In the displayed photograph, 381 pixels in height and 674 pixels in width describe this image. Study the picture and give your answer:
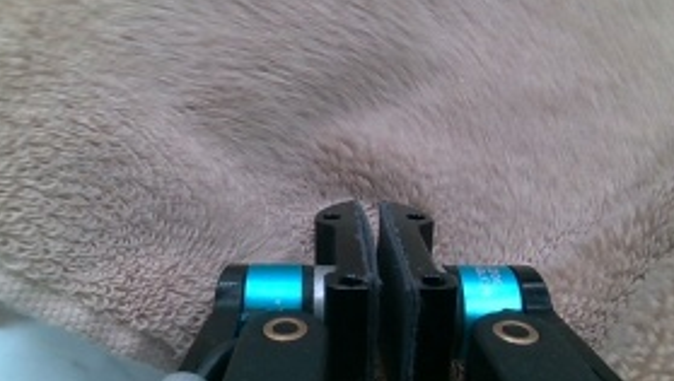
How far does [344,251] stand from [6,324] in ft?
0.252

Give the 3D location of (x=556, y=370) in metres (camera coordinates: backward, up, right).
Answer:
(-0.065, -0.022, 0.027)

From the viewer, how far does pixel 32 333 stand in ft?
0.343

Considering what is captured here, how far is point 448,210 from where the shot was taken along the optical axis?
0.125 metres

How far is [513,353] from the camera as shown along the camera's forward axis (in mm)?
68

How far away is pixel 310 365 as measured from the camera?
64 mm

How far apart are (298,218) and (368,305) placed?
4.2cm

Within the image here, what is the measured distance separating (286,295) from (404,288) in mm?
18

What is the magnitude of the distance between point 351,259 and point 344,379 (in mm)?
19

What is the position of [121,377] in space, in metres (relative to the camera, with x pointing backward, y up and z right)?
(-0.088, -0.033, -0.037)

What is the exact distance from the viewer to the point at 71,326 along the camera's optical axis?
0.091 m

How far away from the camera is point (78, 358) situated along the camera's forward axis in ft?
0.324

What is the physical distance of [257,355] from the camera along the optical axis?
0.214 feet

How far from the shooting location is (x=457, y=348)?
7.9cm

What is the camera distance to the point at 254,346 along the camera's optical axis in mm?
67

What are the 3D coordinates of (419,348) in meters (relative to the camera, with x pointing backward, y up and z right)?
(-0.078, -0.024, 0.012)
